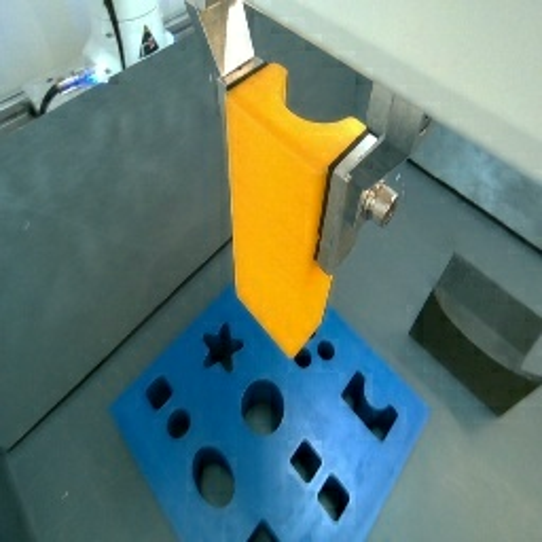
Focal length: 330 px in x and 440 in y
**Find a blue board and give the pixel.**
column 145, row 396

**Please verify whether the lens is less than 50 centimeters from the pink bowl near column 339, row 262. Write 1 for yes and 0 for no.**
The camera can't see the pink bowl from here.

